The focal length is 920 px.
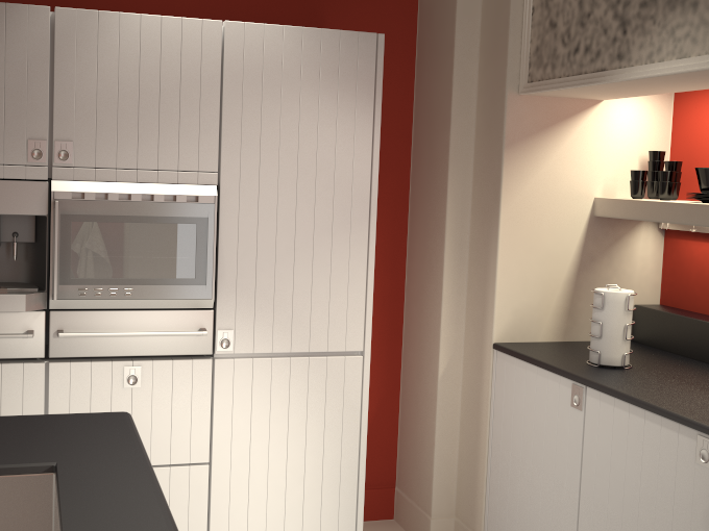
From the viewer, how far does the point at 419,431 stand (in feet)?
14.6

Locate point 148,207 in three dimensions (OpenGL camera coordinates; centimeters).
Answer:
(-77, 22, -340)

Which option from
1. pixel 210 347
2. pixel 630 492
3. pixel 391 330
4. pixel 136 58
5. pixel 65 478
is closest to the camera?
pixel 65 478

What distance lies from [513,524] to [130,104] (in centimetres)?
227

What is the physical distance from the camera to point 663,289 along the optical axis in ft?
14.0

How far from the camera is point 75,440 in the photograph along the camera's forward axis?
7.33 feet

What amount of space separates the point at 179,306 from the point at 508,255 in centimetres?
142

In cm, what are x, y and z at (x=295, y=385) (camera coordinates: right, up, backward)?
(-24, -48, -370)

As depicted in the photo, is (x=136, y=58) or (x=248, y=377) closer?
(x=136, y=58)

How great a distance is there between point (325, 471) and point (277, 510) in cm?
25

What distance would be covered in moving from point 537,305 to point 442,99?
1019 millimetres

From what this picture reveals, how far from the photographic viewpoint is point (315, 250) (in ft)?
12.0

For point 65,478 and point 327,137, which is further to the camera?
point 327,137

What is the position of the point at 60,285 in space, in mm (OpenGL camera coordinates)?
(-1073, -75, -3322)

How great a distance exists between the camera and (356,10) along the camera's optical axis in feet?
14.4

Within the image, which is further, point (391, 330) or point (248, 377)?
point (391, 330)

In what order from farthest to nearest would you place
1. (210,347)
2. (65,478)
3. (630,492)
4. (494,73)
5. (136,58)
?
(494,73) → (210,347) → (136,58) → (630,492) → (65,478)

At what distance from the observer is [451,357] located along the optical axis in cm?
426

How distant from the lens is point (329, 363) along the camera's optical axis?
374 centimetres

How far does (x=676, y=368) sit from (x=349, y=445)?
1.31 m

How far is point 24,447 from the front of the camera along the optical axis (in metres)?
2.17

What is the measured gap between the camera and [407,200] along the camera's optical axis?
457 cm

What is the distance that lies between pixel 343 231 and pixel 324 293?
0.26 m
